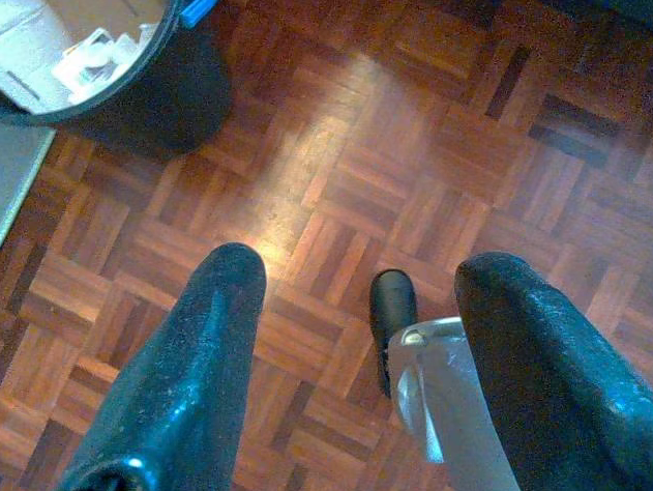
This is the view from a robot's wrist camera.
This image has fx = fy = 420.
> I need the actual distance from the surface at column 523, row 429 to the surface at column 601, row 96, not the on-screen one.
Around 74.3 cm, point to point.
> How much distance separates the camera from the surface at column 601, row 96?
Roughly 64.3 cm.
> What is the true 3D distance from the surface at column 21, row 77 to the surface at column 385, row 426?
Straight line: 67.2 cm.
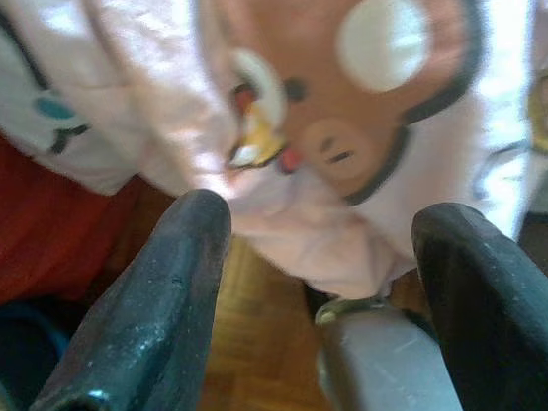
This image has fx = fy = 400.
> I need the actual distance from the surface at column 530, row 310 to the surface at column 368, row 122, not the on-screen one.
Around 15.6 cm, point to point.
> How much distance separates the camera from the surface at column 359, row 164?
Roughly 22.7 cm.
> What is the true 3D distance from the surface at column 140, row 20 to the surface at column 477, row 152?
Straight line: 18.7 cm.
